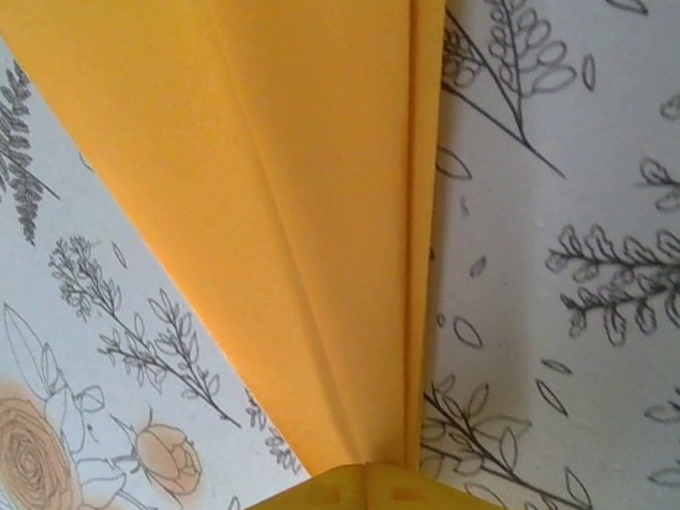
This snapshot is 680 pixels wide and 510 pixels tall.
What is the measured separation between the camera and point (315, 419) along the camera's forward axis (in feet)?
0.288

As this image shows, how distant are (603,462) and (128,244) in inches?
3.65

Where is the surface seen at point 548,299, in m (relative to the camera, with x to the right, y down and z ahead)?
(0.027, 0.006, 0.074)

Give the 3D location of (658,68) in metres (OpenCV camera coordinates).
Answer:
(0.036, -0.021, 0.063)

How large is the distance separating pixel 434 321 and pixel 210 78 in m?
0.049

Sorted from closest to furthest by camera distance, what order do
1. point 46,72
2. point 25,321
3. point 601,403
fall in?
1. point 601,403
2. point 46,72
3. point 25,321

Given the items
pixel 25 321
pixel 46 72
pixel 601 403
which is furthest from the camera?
pixel 25 321

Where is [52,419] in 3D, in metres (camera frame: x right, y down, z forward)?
(-0.072, 0.041, 0.142)

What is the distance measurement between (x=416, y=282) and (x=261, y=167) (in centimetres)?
2.8

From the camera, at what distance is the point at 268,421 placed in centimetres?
10.4

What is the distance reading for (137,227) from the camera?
0.355 feet

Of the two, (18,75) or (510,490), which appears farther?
(18,75)

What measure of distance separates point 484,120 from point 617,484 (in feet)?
0.167

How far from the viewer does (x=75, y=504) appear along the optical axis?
0.144 m

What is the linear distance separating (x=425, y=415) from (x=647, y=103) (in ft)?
0.171

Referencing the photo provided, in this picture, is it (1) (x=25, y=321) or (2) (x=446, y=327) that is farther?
(1) (x=25, y=321)

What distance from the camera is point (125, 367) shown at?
123 millimetres

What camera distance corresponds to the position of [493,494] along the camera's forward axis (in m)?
0.082

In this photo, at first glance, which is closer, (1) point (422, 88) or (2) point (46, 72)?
(1) point (422, 88)

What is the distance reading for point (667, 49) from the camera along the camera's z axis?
2.46 inches

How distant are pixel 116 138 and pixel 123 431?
2.60 inches

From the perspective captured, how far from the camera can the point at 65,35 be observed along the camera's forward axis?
4.04 inches

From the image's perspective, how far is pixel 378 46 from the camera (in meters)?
0.072
